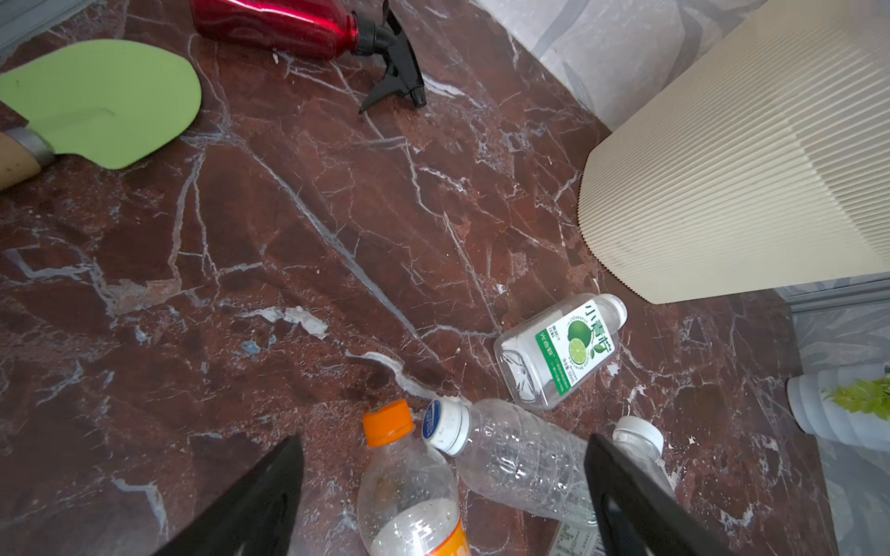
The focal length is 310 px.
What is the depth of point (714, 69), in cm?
30.7
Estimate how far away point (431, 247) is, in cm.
29.1
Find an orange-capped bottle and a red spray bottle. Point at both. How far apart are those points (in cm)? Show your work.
Orange-capped bottle: at (409, 508), depth ≈ 17.3 cm
Red spray bottle: at (307, 28), depth ≈ 25.4 cm
Offset across the image ≈ 32.4 cm
Depth offset = 25.4 - 17.3 = 8.1 cm
Total distance = sqrt(offset across the image^2 + depth offset^2) = sqrt(32.4^2 + 8.1^2) = 33.4 cm
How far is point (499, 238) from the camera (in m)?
0.335
